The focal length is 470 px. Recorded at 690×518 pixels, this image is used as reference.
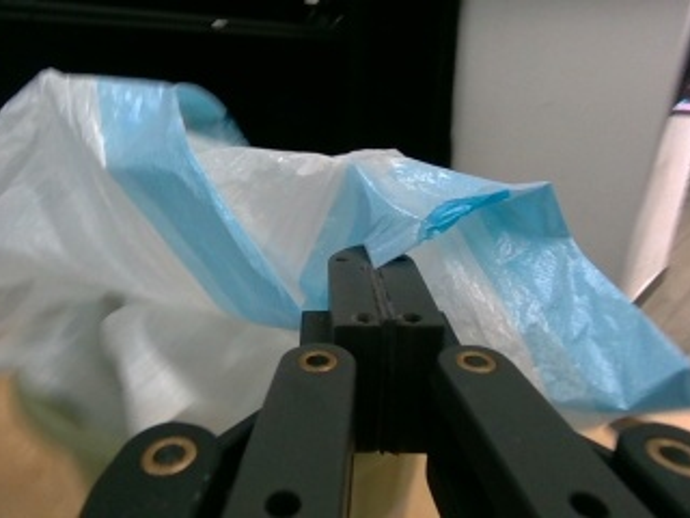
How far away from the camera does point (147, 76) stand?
1210 millimetres

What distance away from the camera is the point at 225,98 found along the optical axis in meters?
1.391

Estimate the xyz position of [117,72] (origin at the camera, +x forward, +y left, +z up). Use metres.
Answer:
(1.156, 0.575, 0.472)

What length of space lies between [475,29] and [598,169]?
687 mm

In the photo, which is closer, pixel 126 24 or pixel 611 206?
pixel 126 24

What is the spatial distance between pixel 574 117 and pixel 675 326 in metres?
0.912

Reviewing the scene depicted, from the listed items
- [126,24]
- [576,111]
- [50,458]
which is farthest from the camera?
[576,111]

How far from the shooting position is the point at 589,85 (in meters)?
1.588

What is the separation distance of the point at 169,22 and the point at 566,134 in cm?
133.8

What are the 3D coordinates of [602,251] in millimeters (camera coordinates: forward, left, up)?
(1713, -924, 27)

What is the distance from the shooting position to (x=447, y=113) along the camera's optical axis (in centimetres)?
190.2

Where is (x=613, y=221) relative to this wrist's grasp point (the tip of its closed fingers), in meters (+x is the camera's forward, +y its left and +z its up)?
(1.552, -0.931, 0.138)

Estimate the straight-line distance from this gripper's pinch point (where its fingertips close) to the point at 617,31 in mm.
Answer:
1788

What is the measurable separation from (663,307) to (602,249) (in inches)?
21.22

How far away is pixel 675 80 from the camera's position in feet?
4.782

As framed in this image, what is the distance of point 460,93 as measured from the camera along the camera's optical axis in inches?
74.44

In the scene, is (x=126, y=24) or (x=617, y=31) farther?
(x=617, y=31)

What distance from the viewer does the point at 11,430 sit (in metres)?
0.426

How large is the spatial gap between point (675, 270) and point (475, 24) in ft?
5.184

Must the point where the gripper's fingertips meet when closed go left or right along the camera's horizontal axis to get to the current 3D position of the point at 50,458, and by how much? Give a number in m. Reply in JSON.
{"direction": "left", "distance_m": 0.260}

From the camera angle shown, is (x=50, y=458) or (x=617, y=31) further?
(x=617, y=31)

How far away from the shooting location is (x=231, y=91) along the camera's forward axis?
139.9 cm

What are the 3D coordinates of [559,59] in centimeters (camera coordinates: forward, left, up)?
(162.3, -73.3, 68.3)

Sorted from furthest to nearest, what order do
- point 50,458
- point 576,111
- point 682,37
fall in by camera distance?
point 576,111, point 682,37, point 50,458

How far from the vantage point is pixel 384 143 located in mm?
1657

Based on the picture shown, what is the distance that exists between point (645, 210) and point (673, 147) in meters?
0.257
